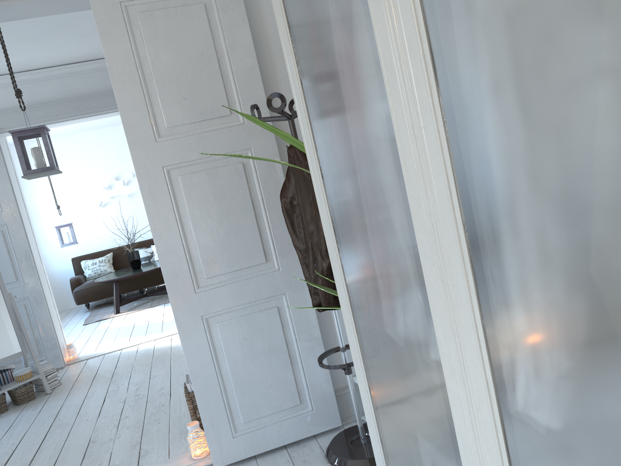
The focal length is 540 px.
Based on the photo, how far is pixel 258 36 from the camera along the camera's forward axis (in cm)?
261

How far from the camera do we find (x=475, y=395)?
61 centimetres

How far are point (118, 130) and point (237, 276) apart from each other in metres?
7.36

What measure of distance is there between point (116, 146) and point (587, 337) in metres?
8.27

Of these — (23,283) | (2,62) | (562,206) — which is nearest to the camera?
(562,206)

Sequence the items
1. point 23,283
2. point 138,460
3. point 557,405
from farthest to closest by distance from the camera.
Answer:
point 23,283 > point 138,460 > point 557,405

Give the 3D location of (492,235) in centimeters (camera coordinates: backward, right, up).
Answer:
(-281, 95, 4)

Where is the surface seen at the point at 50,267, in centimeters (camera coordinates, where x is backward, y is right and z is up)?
(-892, -432, -41)

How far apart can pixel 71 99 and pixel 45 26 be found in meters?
1.18

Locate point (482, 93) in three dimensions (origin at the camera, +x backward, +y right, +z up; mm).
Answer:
(-2795, 894, 775)

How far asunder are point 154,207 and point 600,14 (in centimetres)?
220

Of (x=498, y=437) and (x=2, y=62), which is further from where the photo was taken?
(x=2, y=62)

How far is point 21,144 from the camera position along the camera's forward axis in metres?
3.60

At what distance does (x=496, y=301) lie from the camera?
273 cm

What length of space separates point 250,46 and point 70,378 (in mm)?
3698

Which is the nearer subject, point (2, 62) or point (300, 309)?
point (300, 309)

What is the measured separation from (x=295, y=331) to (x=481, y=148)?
1.36 meters

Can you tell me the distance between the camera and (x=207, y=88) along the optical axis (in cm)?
248

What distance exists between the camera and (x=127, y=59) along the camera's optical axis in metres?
2.39

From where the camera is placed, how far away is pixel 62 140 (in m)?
8.84

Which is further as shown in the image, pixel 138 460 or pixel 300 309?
pixel 138 460

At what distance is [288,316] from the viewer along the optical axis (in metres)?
2.66

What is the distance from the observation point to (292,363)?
8.80 feet
